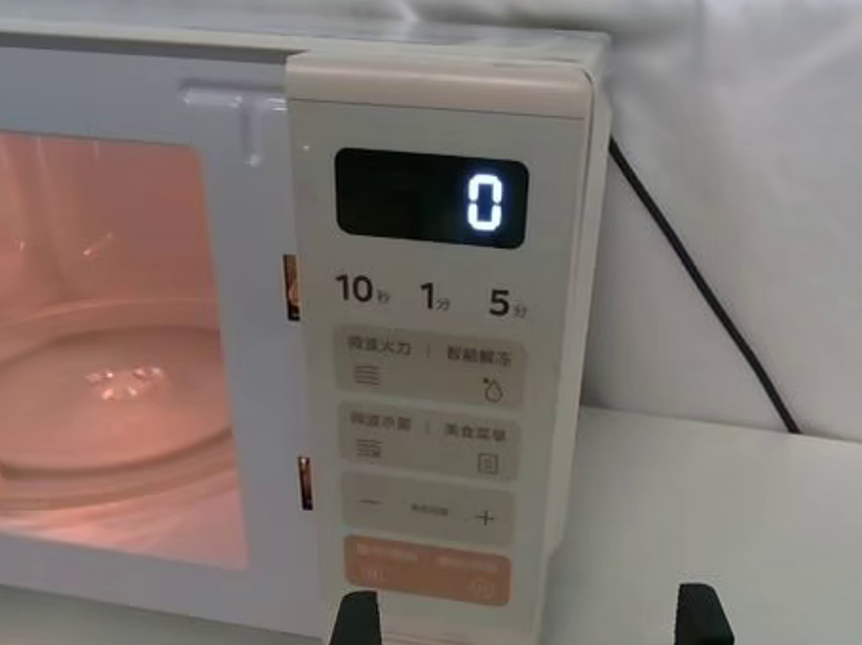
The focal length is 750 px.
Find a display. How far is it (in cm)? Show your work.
Pixel: (393, 196)
Edge pixels: (336, 190), (527, 205)
Size in pixels = √((527 − 336)² + (205 − 190)²) = 192 px
Real size ≈ 5.4 cm
Depth = focal length × real size / size in pixels = 750 × 5.4 / 192 = 21.1 cm
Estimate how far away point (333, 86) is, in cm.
19.8
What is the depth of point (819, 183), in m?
0.452
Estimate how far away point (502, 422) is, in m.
0.235
